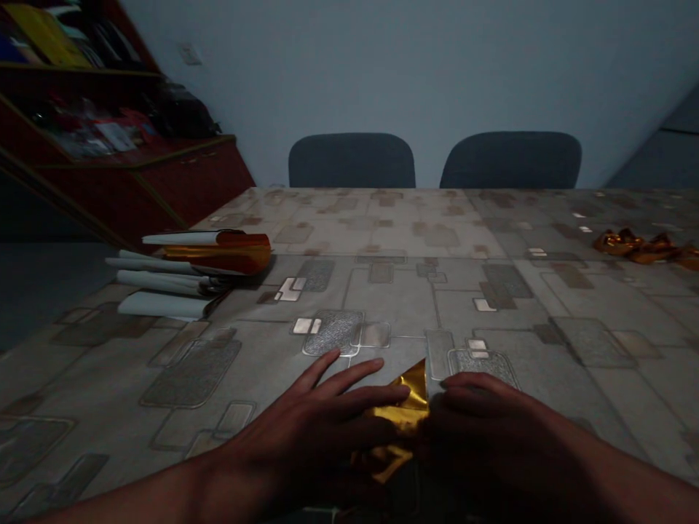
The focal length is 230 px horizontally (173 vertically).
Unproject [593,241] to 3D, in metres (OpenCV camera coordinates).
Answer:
(0.472, -0.054, 0.382)

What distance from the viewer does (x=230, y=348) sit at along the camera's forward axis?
0.292m

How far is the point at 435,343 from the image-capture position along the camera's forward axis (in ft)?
0.854

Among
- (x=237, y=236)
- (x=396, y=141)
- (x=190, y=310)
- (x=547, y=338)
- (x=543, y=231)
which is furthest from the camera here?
(x=396, y=141)

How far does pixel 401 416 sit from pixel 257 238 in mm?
345

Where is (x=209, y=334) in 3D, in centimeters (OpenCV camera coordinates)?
(-17.0, 11.9, 31.2)

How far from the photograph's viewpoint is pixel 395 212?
537mm

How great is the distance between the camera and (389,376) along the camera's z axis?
236 millimetres

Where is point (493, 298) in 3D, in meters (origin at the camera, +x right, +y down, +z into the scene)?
(0.205, 0.069, 0.303)

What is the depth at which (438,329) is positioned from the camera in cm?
27.5

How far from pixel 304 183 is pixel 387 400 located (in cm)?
75.8

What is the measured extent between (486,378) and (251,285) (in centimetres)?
34.1

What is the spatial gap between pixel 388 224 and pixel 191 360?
421 mm

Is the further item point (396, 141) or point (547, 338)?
point (396, 141)

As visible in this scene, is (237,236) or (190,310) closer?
(190,310)

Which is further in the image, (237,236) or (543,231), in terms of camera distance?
(543,231)

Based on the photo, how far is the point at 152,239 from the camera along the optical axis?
0.402 metres

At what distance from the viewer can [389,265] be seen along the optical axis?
0.384 m

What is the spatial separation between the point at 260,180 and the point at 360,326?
1.907 meters

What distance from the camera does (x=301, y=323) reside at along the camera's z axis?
1.007ft

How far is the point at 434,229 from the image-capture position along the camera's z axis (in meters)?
0.462

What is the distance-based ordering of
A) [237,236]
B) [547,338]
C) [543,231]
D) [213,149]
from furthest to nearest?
[213,149] → [543,231] → [237,236] → [547,338]

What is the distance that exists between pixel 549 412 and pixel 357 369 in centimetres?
15.4
